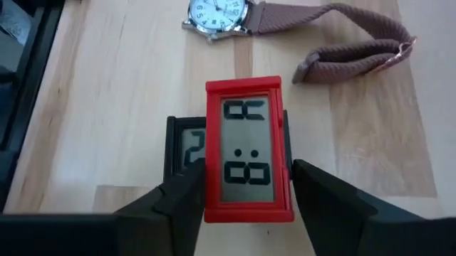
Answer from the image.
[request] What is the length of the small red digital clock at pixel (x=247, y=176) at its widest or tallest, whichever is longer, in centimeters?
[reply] 6.0 cm
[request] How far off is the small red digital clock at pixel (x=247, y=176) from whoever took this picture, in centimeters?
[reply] 9.5 cm
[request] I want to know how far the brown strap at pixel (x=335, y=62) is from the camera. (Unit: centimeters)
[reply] 11.2 cm
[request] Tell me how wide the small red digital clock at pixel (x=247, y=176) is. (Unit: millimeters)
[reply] 33 mm
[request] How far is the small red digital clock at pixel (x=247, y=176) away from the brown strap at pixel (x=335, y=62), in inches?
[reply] 2.8 in
